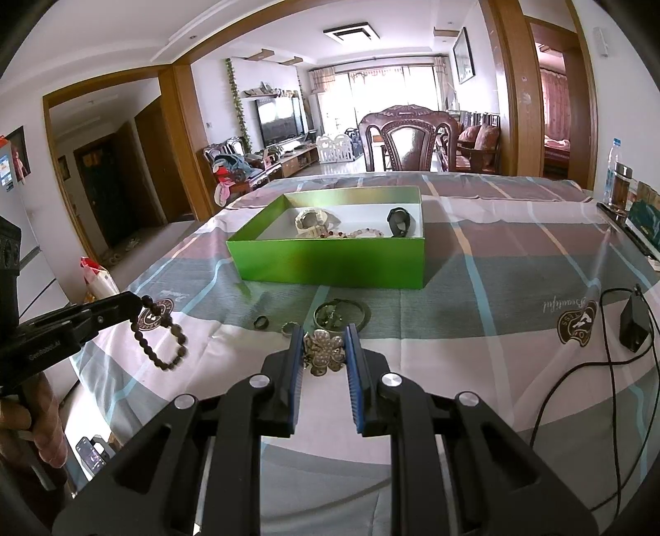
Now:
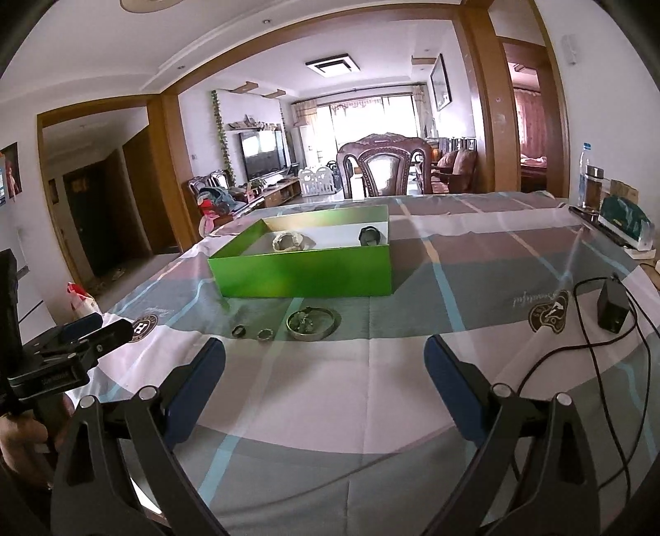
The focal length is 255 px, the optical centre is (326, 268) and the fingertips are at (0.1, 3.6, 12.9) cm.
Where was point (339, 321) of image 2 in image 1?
[369, 316]
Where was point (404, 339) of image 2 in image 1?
[435, 342]
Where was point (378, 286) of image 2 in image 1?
[409, 279]
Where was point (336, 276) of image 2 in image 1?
[366, 266]
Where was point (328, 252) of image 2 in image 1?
[358, 241]
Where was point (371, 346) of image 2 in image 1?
[402, 347]
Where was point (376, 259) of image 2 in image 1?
[410, 250]
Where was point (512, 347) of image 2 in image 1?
[541, 358]
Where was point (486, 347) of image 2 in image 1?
[516, 356]
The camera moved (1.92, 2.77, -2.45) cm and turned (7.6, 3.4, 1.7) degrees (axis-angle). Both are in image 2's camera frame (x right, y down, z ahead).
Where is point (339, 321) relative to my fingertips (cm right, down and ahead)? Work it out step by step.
Match in image 1: (369, 316)
Lens distortion: small
Without the rotation = (369, 316) rotated by (-7.6, -3.4, -1.7) degrees = (357, 350)
Disparity in y = 350 − 321 = 29 px
Pixels from centre = 350 − 268 = 82 px
Depth = (focal length × move down − pixels from centre × move ahead) / disparity = (255 × 2.77 − 82 × (-2.45)) / 29 = (706.35 − (-200.9)) / 29 = 907.25 / 29 = 31.3 cm
Right of the camera = (x − centre x) × depth / focal length = (339 − 326) × 31.3 / 255 = 1.6 cm
Down from the camera = (y − centre y) × depth / focal length = (321 − 268) × 31.3 / 255 = 6.5 cm
From the fingertips = (right, down, depth) − fingertips = (1.6, 6.5, 31.3) − (0.1, 3.6, 12.9) = (1.5, 2.9, 18.4) cm
If I closed now, would that point be between the fingertips? no
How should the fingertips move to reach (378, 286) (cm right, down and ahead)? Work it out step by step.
Match in image 1: (409, 279)
Lens distortion: small
Without the rotation = (409, 279) rotated by (-7.6, -3.4, -1.7) degrees = (394, 311)
Disparity in y = 311 − 286 = 25 px
Pixels from centre = 311 − 268 = 43 px
Depth = (focal length × move down − pixels from centre × move ahead) / disparity = (255 × 2.77 − 43 × (-2.45)) / 25 = (706.35 − (-105.35)) / 25 = 811.7 / 25 = 32.5 cm
Right of the camera = (x − centre x) × depth / focal length = (378 − 326) × 32.5 / 255 = 6.6 cm
Down from the camera = (y − centre y) × depth / focal length = (286 − 268) × 32.5 / 255 = 2.3 cm
From the fingertips = (right, down, depth) − fingertips = (6.6, 2.3, 32.5) − (0.1, 3.6, 12.9) = (6.5, -1.3, 19.6) cm
If I closed now, would that point be between the fingertips? no
